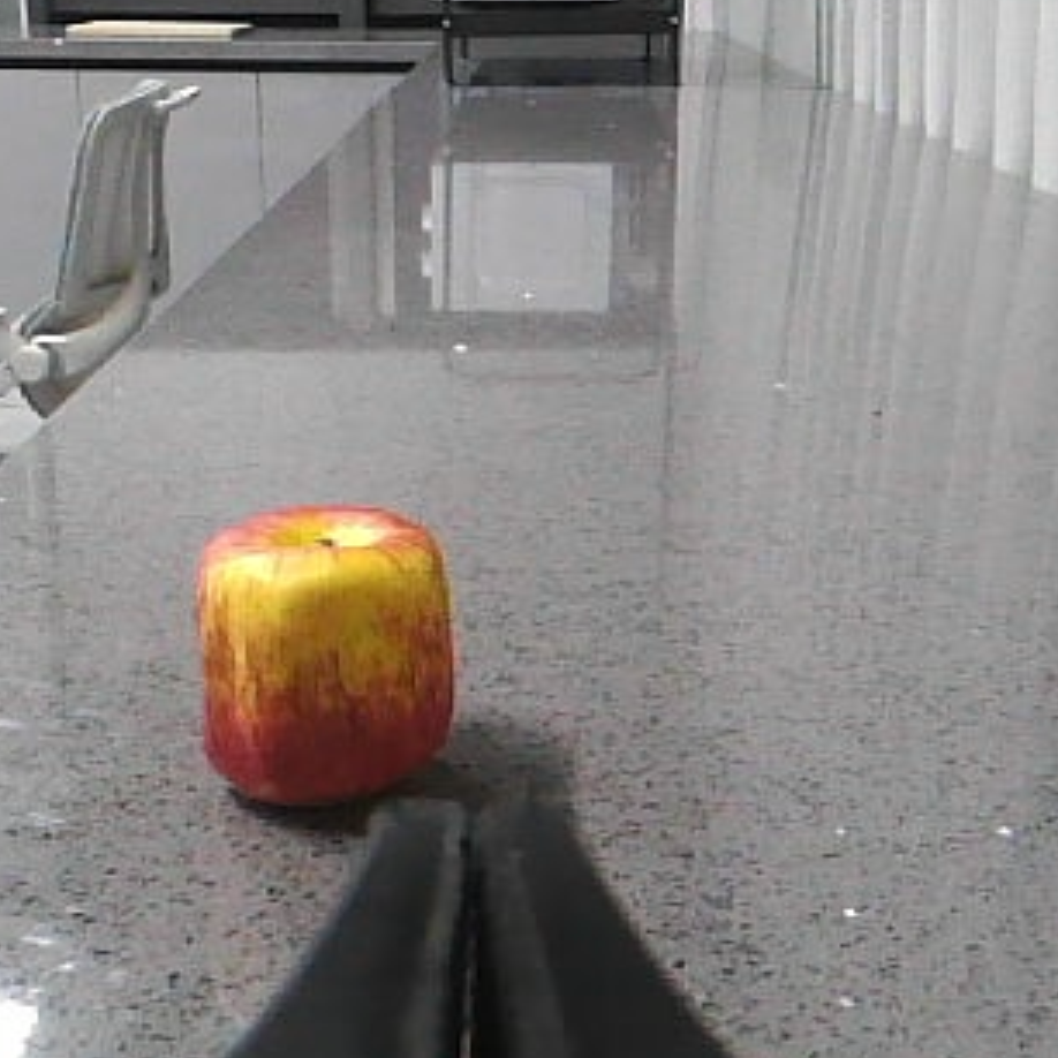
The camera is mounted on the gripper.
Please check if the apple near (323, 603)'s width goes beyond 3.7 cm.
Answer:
Yes.
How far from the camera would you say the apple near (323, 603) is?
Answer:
The camera is 396 mm from the apple near (323, 603).
